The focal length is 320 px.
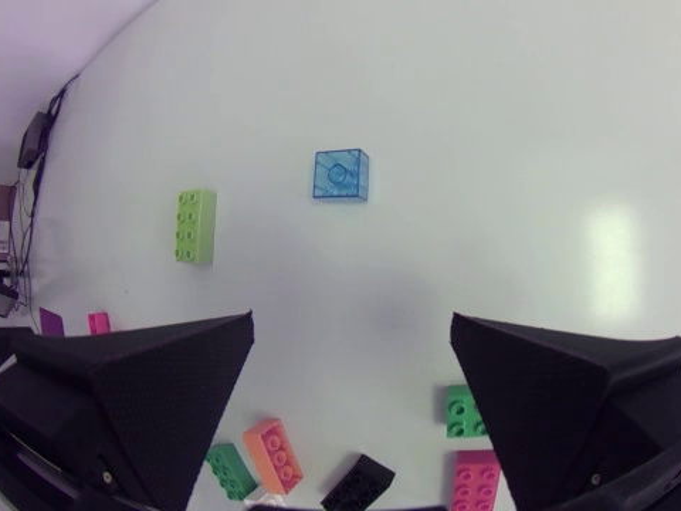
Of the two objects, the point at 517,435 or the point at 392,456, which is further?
the point at 392,456

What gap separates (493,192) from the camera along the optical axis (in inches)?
7.15

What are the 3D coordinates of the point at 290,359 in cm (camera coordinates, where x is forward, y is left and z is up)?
(23.9, 3.9, -8.0)

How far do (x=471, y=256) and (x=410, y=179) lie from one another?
0.206 feet

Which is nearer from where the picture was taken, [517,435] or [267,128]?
[517,435]

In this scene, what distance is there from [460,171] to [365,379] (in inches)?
6.07

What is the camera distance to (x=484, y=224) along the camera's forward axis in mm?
184

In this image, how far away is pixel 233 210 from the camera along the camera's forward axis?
0.26m

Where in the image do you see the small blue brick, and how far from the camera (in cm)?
[339,173], 20.0 cm

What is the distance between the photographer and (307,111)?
0.23m

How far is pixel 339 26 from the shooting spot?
0.22 metres

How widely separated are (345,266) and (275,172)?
0.09 m

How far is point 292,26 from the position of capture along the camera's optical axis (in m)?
0.24

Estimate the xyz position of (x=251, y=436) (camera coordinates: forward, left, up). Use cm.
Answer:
(21.9, 7.1, -14.2)

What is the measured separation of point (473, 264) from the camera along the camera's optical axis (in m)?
0.19

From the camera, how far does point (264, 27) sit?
25.4cm

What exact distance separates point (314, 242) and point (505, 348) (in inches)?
6.70
